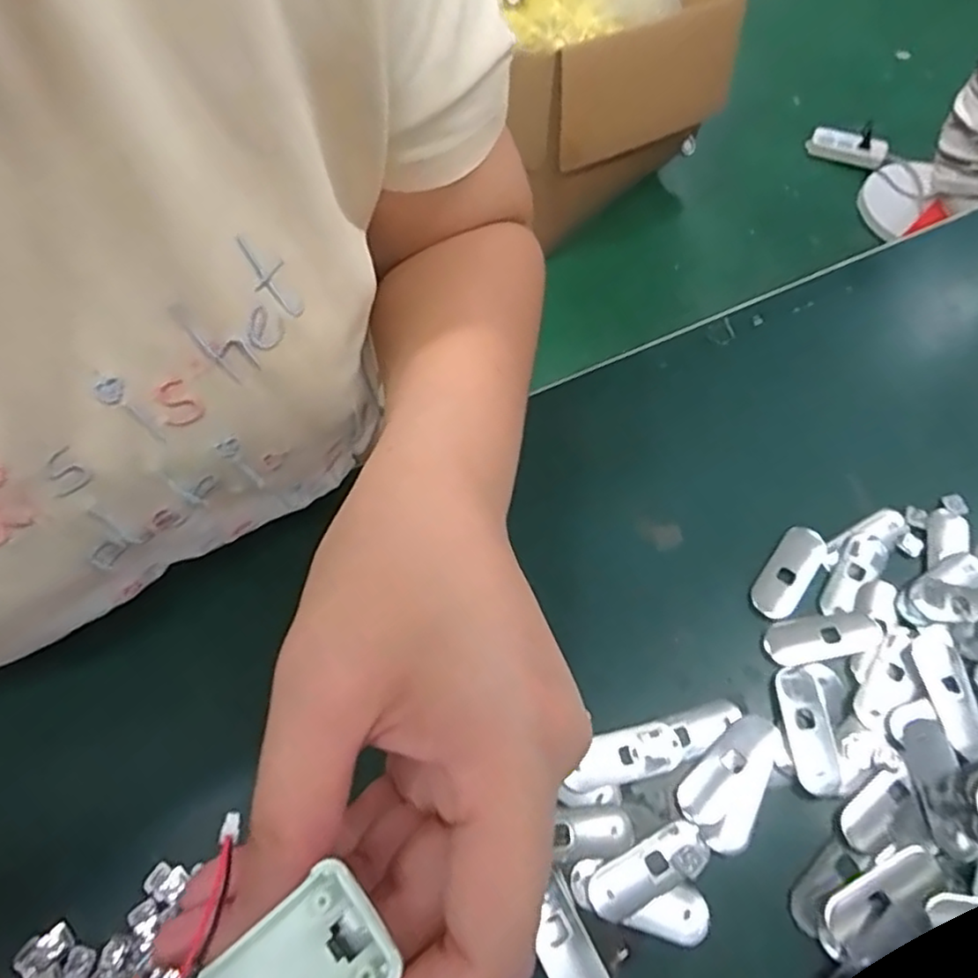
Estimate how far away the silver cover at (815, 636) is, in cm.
29.1
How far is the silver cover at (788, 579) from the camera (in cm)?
30.6
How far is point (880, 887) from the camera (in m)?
0.24
